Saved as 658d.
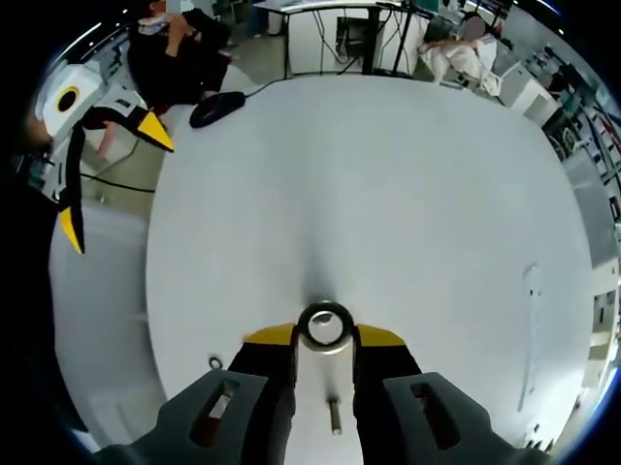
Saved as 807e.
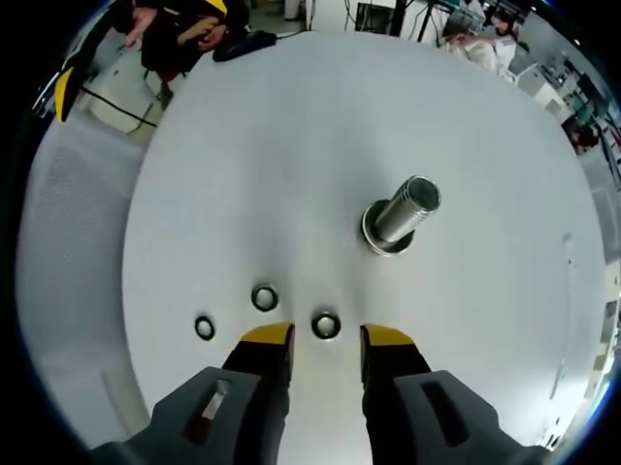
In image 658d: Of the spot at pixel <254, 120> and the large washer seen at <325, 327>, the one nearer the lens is the large washer seen at <325, 327>.
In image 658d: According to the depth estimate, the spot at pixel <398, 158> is 251 mm from the camera.
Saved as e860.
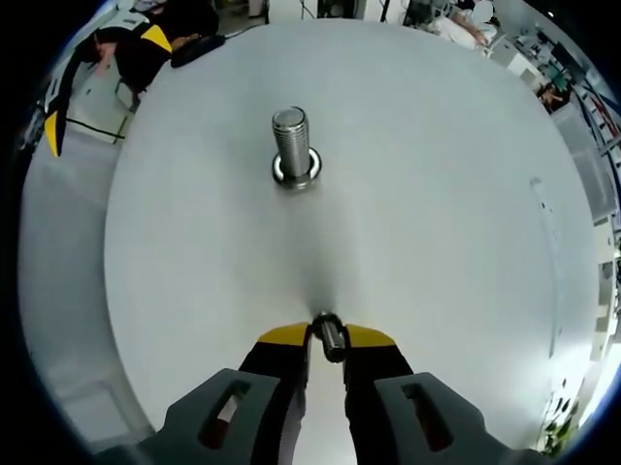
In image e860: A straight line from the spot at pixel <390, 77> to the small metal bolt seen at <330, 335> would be 279 mm long.
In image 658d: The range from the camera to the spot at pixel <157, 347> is 182 mm.
